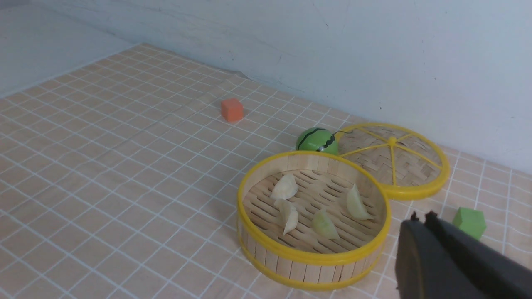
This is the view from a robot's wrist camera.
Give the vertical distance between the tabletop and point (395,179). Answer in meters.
~0.022 metres
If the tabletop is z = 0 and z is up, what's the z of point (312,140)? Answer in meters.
~0.068 metres
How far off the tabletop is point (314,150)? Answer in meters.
~0.059 metres
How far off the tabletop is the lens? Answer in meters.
~0.443 metres
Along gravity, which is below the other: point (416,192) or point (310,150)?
point (416,192)
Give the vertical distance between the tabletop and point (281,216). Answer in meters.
~0.030 metres
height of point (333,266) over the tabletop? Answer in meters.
~0.048 metres
